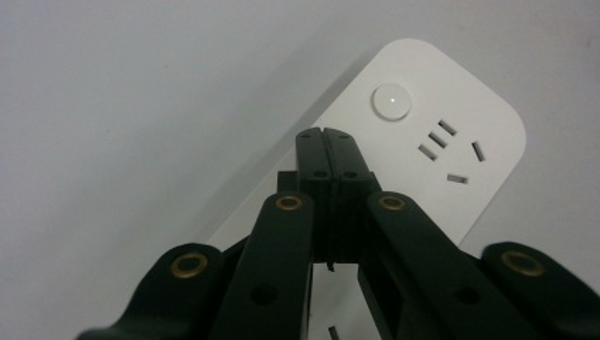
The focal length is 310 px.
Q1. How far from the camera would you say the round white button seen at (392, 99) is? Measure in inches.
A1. approximately 4.7in

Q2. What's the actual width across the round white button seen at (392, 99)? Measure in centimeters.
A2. approximately 1.6cm

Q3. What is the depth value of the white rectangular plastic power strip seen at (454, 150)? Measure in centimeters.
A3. approximately 11.8cm

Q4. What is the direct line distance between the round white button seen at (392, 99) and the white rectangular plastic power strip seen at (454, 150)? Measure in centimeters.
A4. approximately 3.1cm

